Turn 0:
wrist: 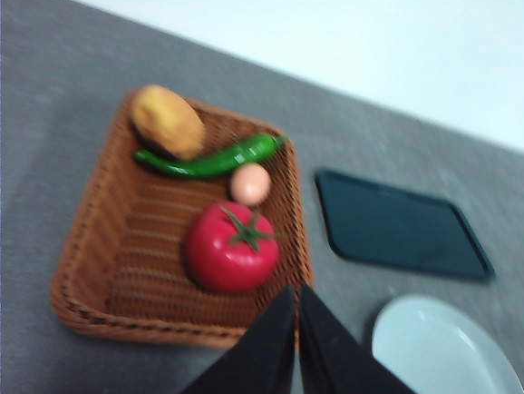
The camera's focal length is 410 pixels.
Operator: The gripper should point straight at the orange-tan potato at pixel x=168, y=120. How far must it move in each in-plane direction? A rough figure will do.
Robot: To line the gripper up with the orange-tan potato at pixel x=168, y=120, it should move 125 millimetres to the left and 2 millimetres up.
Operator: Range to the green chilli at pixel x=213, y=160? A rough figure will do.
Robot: The scene depth at the green chilli at pixel x=213, y=160 is 460 millimetres.
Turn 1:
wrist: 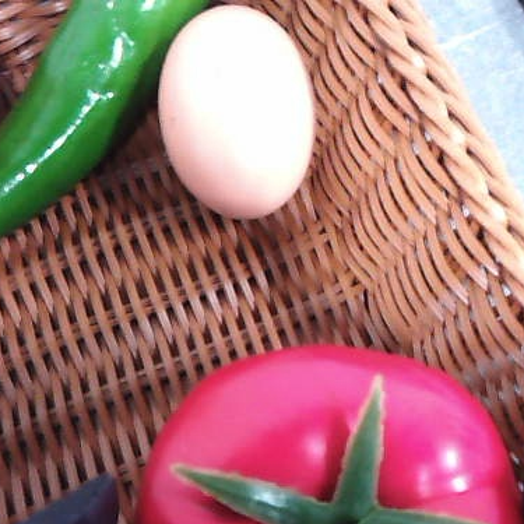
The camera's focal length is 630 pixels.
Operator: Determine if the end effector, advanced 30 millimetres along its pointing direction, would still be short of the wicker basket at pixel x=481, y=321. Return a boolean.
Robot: true
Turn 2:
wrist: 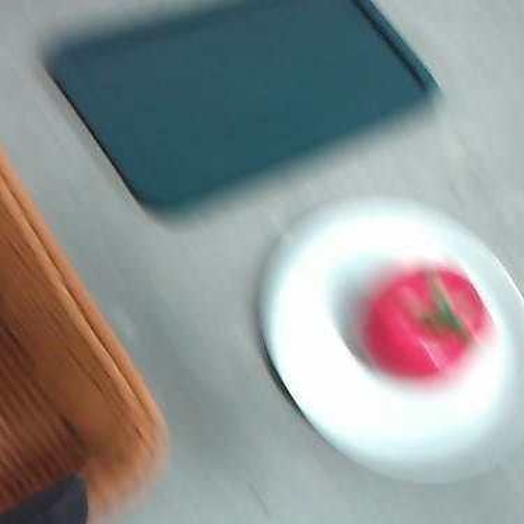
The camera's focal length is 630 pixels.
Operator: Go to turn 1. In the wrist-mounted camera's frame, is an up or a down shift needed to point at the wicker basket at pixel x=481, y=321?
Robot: In the wrist camera image, pointing straight at the wicker basket at pixel x=481, y=321 requires the gripper to move up.
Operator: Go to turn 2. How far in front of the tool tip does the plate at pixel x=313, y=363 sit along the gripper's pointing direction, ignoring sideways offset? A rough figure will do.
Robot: Measured along the approach axis, the fingertips are short of the plate at pixel x=313, y=363 by 266 millimetres.
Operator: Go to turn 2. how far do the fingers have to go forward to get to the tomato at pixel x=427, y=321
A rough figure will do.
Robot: Ignoring sideways offset, the tomato at pixel x=427, y=321 is ahead of the fingertips along the gripper's pointing direction by 248 millimetres.
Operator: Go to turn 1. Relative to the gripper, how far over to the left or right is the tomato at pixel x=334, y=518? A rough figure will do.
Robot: To be in line with the tomato at pixel x=334, y=518, the fingertips should slide 1 millimetre to the right.
